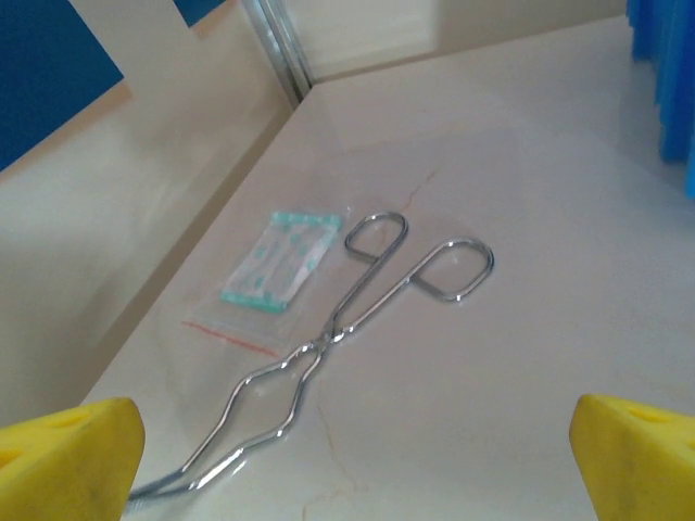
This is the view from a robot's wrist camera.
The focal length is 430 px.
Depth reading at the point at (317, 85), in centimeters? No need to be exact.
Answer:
Maybe 55 centimetres.
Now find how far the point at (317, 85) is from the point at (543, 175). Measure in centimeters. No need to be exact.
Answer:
Looks like 36 centimetres.
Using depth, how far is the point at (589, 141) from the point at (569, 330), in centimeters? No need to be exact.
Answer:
16 centimetres
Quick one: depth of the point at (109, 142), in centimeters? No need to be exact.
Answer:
36 centimetres, roughly.
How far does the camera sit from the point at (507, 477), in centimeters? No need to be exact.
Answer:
Roughly 17 centimetres.
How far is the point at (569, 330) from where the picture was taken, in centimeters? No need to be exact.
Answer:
The point at (569, 330) sits about 20 centimetres away.
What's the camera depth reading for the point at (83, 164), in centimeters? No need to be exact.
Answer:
34 centimetres.
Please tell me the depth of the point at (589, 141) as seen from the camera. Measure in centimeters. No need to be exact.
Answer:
About 29 centimetres from the camera.
